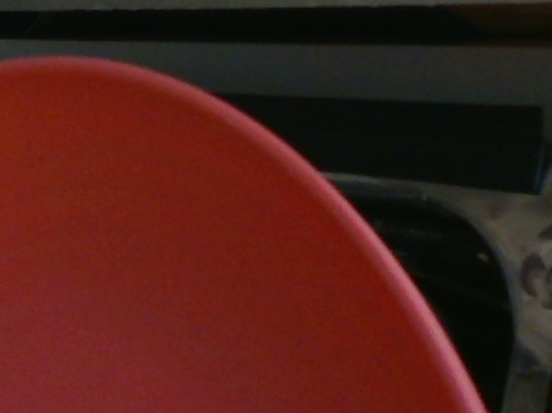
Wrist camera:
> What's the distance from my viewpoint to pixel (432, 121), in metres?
0.341 m
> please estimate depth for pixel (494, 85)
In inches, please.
13.4 in
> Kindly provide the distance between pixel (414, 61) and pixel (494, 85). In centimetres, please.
3.1 cm
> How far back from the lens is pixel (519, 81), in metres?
0.334 m
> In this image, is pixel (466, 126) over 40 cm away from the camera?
no
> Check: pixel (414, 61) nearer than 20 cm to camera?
no
